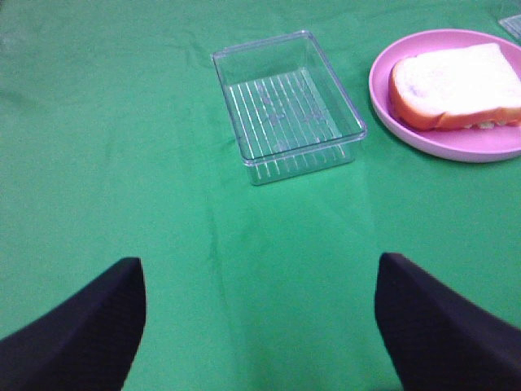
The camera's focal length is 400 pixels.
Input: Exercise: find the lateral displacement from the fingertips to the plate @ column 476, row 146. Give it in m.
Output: 0.244 m right
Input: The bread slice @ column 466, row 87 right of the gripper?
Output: yes
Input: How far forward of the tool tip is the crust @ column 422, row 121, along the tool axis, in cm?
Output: 33.4 cm
